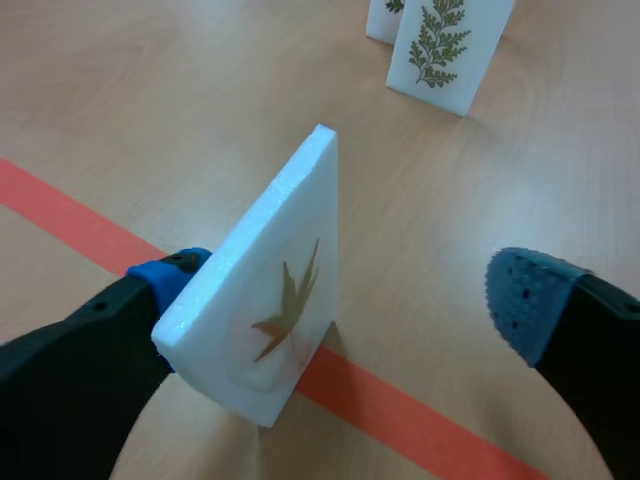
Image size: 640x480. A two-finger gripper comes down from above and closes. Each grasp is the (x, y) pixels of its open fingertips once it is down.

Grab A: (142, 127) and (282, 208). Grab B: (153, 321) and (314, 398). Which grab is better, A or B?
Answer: B

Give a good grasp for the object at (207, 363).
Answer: [[166, 277], [365, 333]]

